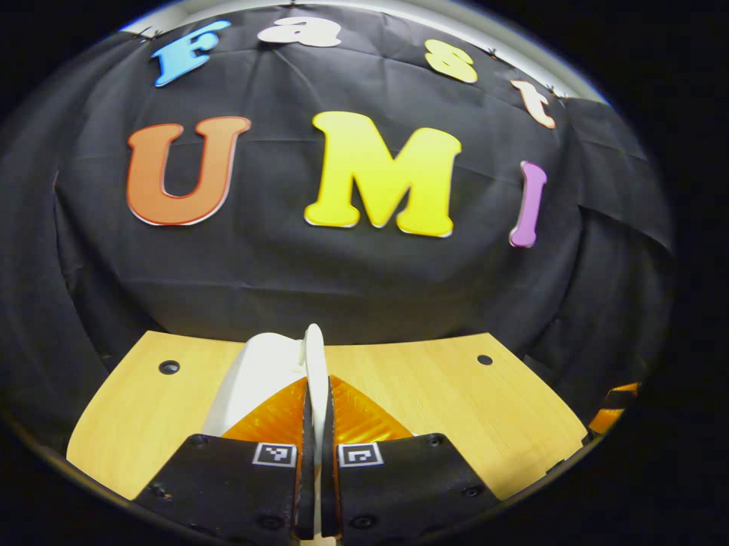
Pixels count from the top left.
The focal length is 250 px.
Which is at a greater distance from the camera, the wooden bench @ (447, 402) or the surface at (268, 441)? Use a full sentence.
As for the wooden bench @ (447, 402) and the surface at (268, 441), the farther away is the wooden bench @ (447, 402).
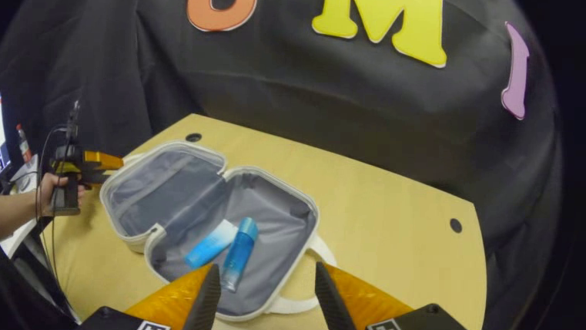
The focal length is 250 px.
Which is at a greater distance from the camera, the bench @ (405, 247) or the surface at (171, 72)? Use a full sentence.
As for the bench @ (405, 247) and the surface at (171, 72), the farther away is the surface at (171, 72).
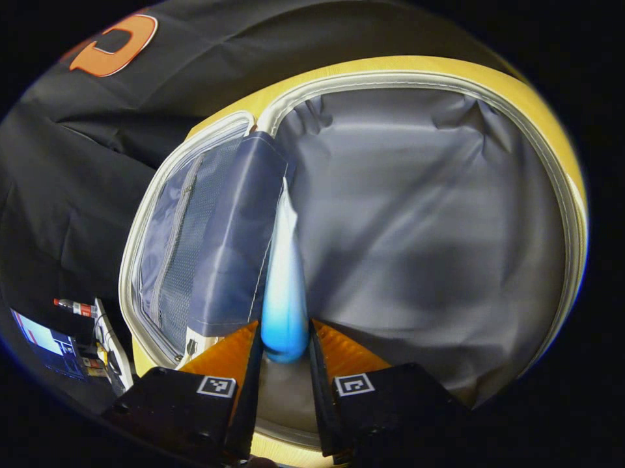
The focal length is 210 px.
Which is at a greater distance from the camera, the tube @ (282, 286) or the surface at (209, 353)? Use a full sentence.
As for the tube @ (282, 286) and the surface at (209, 353), the farther away is the tube @ (282, 286).
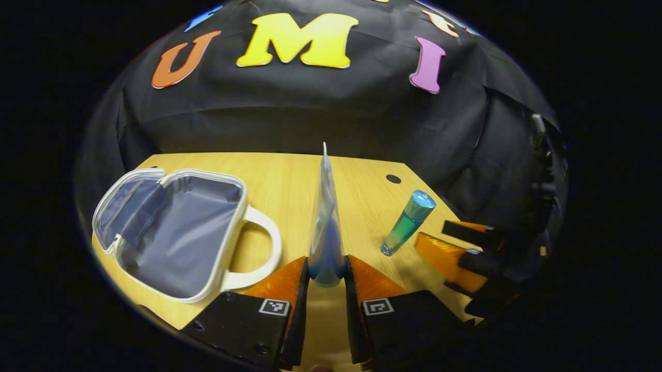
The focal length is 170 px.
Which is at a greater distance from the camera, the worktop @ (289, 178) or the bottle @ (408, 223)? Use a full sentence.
As for the worktop @ (289, 178) and the bottle @ (408, 223), the farther away is the worktop.
